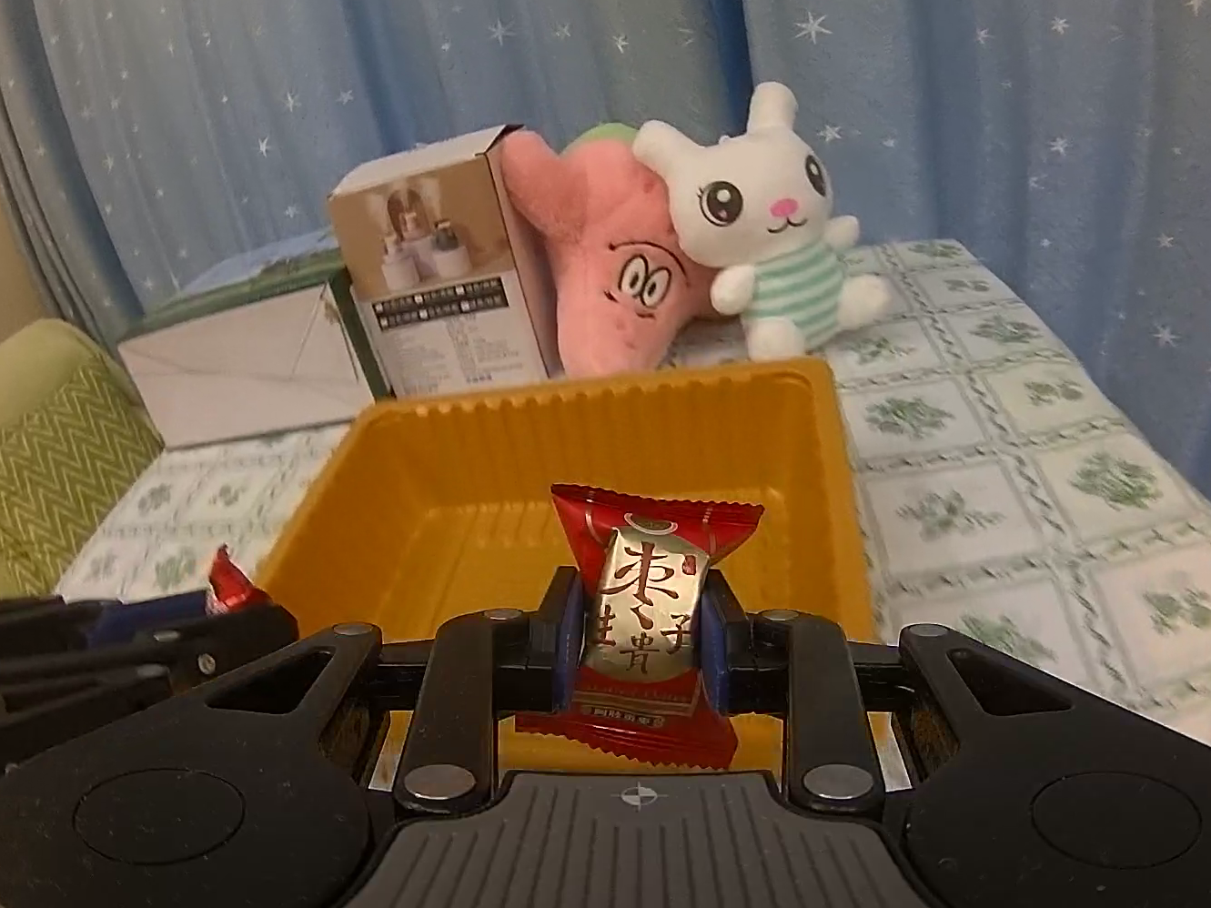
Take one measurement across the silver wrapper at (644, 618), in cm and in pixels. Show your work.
Real size: about 3.0 cm
Endpoints: (637, 681), (655, 533)
Size in the image = sqrt((655 - 637)^2 + (681 - 533)^2) = 149 px
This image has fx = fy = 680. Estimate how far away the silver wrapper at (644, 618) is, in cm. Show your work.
Distance from the camera = focal length * real size / size in the image = 680 * 3.0 / 149 = 13.7 cm
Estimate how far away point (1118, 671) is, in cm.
22.2
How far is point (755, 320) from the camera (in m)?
0.443
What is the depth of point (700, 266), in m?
0.482
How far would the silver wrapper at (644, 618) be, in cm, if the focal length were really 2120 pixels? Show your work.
Distance from the camera = focal length * real size / size in the image = 2120 * 3.0 / 149 = 42.7 cm
